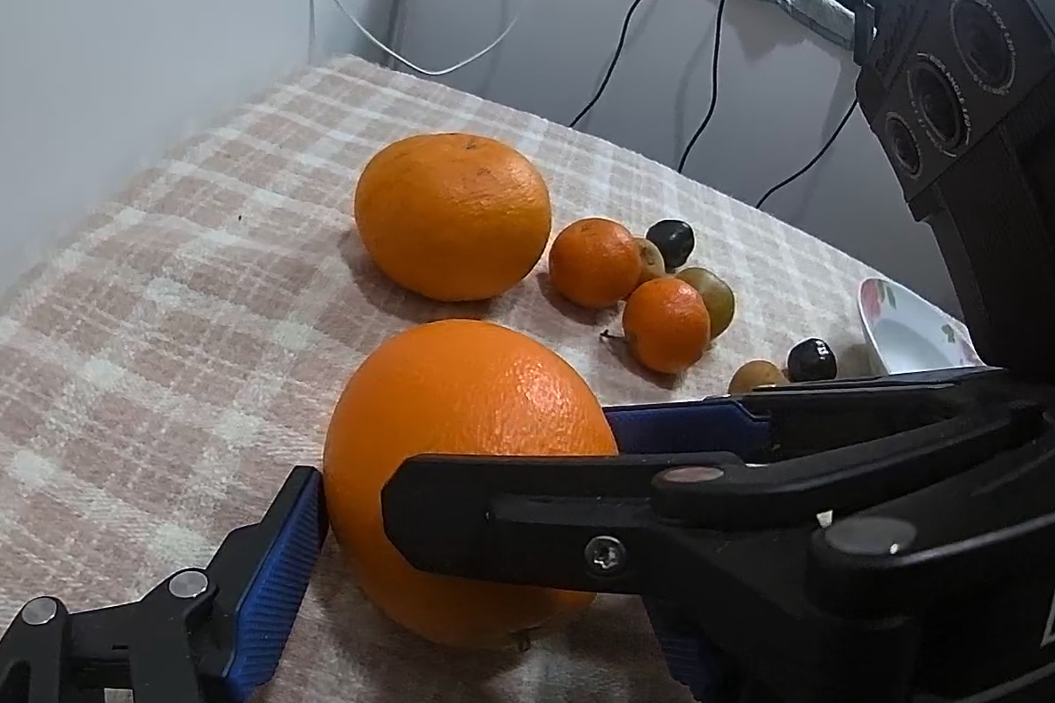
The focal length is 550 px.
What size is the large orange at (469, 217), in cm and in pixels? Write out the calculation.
True size ≈ 7.1 cm
Edges: (355, 217), (551, 217)
Size in pixels = 551 − 355 = 196 px
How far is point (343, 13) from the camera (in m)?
0.389
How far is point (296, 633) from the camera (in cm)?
11.0
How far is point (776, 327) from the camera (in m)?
0.268
